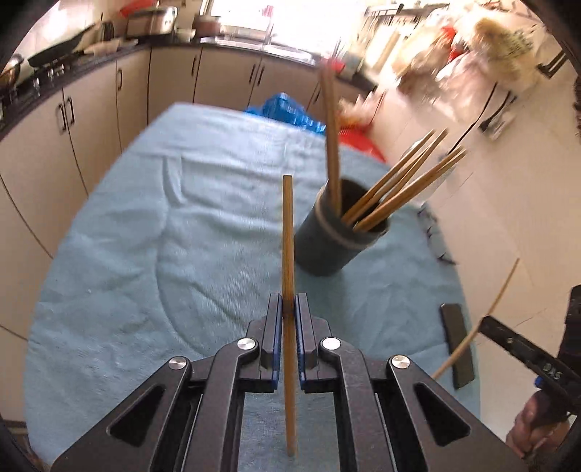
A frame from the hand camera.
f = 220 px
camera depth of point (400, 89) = 76.3 cm
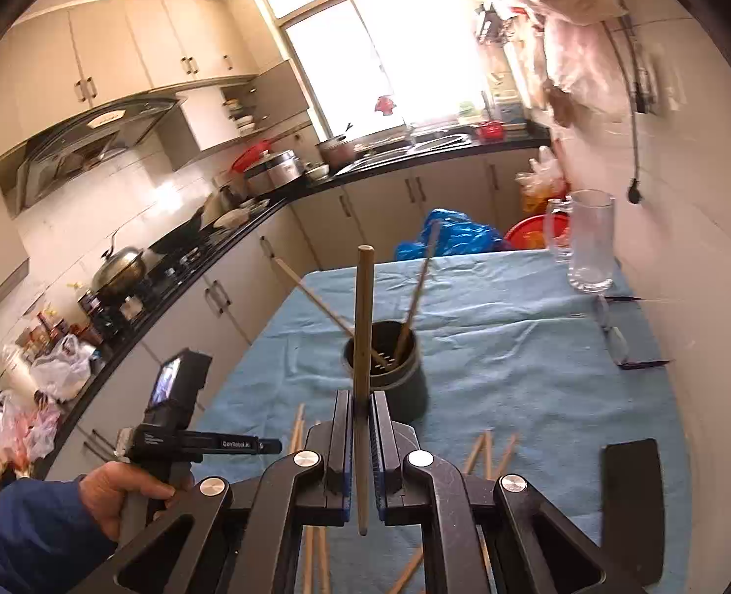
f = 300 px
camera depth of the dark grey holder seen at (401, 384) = 29.2 cm
